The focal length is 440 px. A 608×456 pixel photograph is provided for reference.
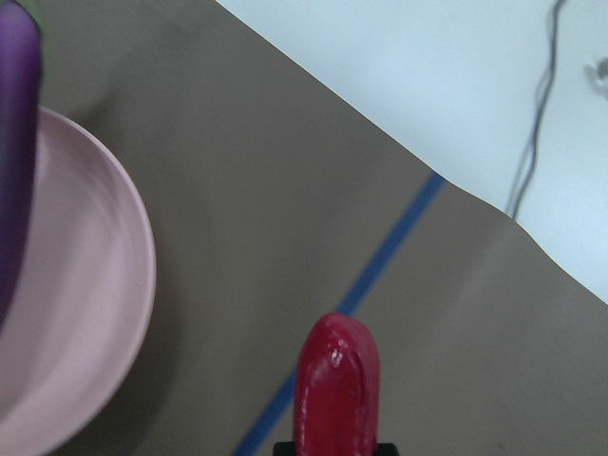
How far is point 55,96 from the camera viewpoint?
0.951ft

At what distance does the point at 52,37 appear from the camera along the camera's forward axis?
29.8 centimetres

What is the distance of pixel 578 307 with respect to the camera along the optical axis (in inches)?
11.60

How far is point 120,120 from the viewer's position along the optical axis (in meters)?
0.291

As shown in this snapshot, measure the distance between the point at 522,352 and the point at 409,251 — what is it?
0.317ft

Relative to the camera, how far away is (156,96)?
0.297 m

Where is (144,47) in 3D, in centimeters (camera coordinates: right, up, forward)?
(-10.9, 12.5, 30.3)

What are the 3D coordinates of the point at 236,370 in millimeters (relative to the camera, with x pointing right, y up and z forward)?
(-41, -85, 265)

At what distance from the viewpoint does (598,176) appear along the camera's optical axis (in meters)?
0.425

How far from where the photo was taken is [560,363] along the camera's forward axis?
285 millimetres

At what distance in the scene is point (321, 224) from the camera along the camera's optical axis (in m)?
0.289

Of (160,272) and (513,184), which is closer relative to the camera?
(160,272)

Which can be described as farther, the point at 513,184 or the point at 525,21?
the point at 525,21

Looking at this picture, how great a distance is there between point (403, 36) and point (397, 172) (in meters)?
0.203

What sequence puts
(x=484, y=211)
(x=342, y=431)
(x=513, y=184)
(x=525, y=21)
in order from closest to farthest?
(x=342, y=431)
(x=484, y=211)
(x=513, y=184)
(x=525, y=21)

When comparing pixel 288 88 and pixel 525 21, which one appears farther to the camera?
pixel 525 21

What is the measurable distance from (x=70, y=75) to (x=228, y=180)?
128 millimetres

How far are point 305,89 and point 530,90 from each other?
26.2 cm

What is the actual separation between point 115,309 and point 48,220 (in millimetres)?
68

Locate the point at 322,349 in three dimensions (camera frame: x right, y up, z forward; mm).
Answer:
(6, -36, 132)

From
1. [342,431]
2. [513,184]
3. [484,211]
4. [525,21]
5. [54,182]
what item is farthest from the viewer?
[525,21]

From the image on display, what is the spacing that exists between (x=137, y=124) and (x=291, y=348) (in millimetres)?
176

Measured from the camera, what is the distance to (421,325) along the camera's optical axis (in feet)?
0.924
